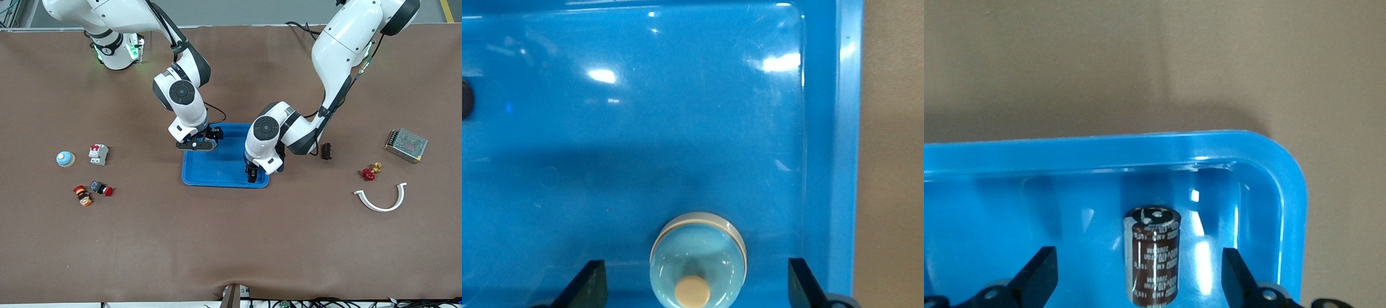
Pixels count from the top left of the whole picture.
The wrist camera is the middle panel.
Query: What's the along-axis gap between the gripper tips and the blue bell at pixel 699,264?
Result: 0.014 meters
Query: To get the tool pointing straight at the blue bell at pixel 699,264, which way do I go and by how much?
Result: 0.000 meters right and 0.007 meters down
